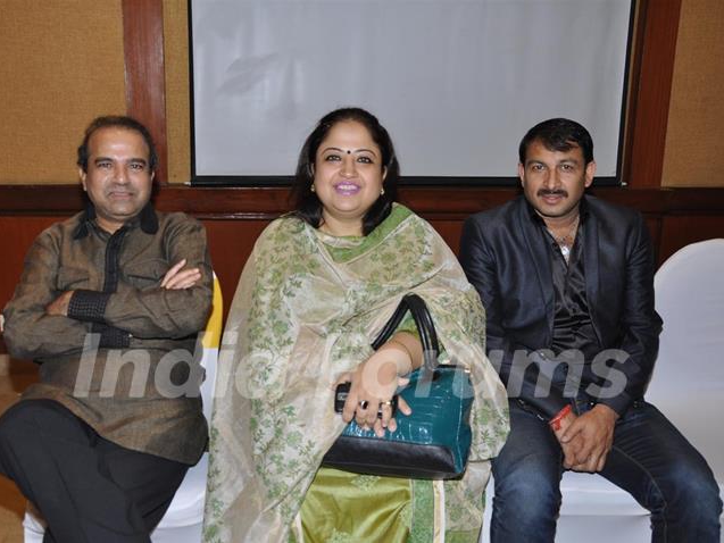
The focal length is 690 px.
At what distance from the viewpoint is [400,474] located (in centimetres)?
153

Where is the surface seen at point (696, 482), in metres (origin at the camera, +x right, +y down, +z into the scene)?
(0.82, 0.52, 1.72)

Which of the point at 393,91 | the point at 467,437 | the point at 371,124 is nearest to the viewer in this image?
the point at 467,437

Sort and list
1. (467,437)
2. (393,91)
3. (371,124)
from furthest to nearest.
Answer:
(393,91) → (371,124) → (467,437)

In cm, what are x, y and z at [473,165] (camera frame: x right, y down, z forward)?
(57, -55, 358)

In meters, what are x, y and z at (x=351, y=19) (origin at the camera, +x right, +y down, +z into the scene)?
(-0.05, -1.21, 3.32)

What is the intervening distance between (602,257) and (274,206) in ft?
5.81

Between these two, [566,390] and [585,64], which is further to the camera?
[585,64]

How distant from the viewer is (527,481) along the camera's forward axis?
171cm

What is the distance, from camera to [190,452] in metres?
1.78

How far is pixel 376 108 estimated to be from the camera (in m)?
3.44

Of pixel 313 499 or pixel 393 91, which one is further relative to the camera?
pixel 393 91

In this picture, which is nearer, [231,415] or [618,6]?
[231,415]

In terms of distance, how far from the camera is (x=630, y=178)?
11.9ft

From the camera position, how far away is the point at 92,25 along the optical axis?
3149 mm

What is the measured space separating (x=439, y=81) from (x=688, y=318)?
1807 mm

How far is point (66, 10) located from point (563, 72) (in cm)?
239

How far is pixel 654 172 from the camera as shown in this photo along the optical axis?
3.63m

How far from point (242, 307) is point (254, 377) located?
233 millimetres

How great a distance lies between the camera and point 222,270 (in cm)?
343

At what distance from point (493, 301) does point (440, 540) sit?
701 mm

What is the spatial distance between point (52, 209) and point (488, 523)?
8.16 ft

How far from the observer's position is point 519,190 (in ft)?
11.5
